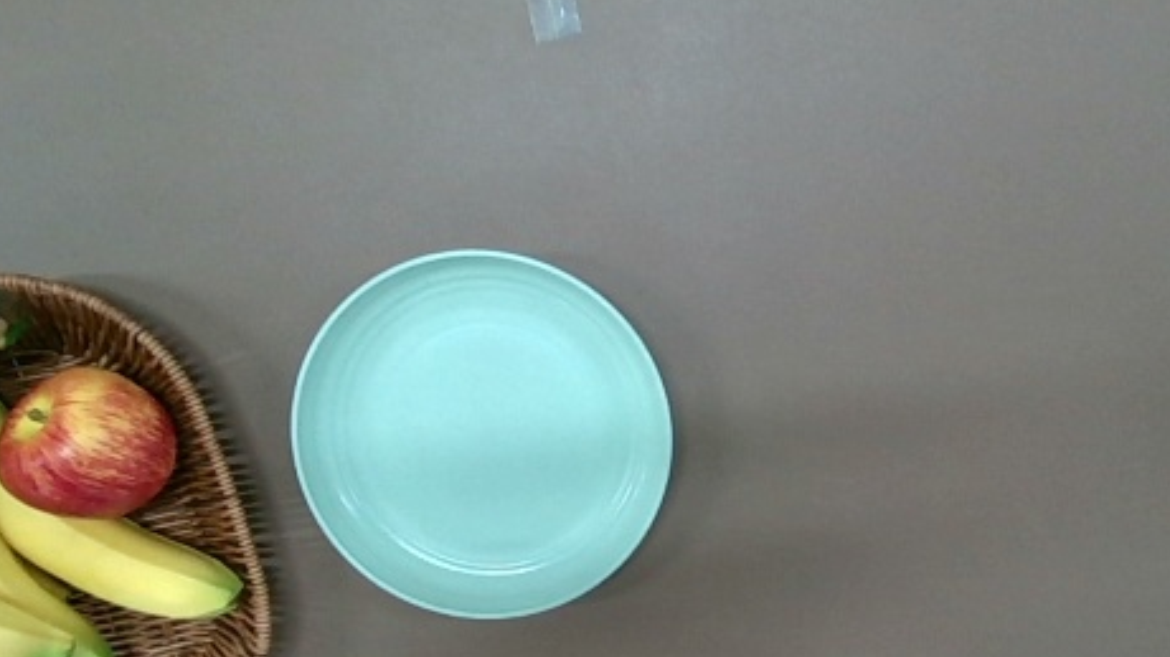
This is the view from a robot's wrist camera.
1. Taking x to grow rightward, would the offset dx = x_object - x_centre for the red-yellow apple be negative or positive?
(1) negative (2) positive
(1) negative
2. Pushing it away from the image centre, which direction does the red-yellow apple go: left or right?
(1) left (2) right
(1) left
